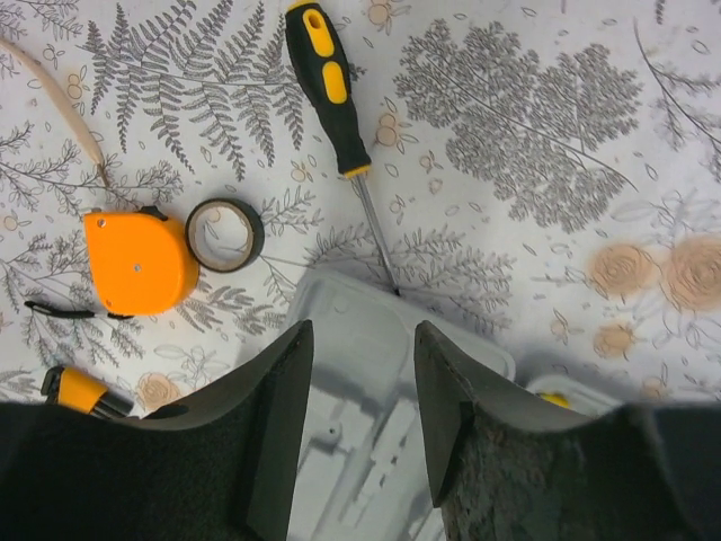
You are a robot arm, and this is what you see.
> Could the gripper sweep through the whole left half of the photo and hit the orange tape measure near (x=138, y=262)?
Yes.
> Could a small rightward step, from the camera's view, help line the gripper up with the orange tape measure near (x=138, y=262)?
No.
